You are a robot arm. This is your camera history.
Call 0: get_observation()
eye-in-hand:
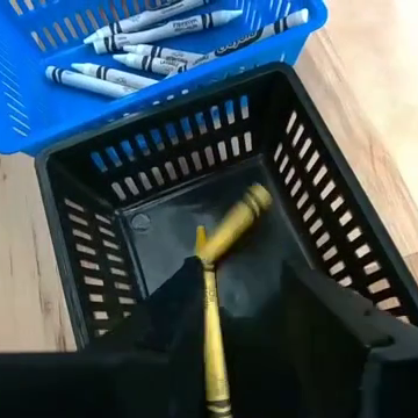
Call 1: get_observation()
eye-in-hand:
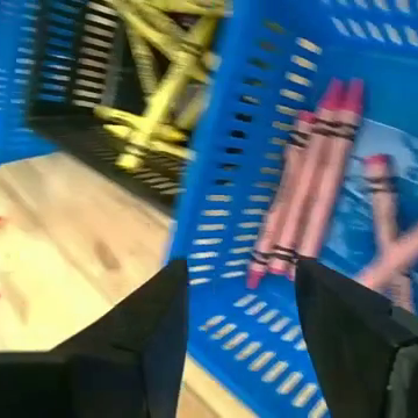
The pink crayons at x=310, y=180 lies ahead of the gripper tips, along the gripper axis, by 0.063 m.
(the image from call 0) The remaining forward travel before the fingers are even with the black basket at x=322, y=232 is 0.057 m.
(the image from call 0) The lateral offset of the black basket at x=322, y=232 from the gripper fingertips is 0.038 m to the right.
